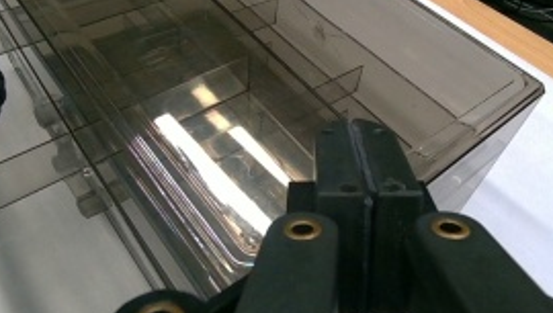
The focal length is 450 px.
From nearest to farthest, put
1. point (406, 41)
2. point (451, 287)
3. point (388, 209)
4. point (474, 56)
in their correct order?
1. point (451, 287)
2. point (388, 209)
3. point (474, 56)
4. point (406, 41)

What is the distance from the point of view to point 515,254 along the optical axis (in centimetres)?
22.5

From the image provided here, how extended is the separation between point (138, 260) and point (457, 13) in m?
0.349

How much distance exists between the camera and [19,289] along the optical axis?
196 millimetres

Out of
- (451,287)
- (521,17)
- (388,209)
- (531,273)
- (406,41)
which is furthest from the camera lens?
(521,17)

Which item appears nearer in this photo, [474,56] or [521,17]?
[474,56]

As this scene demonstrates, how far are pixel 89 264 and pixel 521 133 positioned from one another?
26.4cm

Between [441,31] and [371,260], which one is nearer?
[371,260]

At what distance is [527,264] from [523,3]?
1853mm

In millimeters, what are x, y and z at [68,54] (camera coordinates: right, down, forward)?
(-58, -29, 127)

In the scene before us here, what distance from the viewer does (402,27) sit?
0.630 feet

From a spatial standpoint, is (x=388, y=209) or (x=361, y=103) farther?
(x=361, y=103)

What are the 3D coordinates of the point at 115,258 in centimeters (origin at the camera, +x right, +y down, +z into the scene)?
(-7.1, 4.5, 20.7)

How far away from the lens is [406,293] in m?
0.079

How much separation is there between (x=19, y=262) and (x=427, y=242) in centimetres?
19.3

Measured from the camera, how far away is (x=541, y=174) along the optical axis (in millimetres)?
261

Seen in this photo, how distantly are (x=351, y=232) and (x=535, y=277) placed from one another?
0.614 ft

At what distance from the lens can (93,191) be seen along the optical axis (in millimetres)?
203

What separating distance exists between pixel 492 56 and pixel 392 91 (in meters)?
0.056

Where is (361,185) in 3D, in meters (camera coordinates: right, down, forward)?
(0.016, 0.005, 0.082)

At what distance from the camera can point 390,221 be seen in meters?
0.079

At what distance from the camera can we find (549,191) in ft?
0.833

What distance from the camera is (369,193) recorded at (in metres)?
0.082
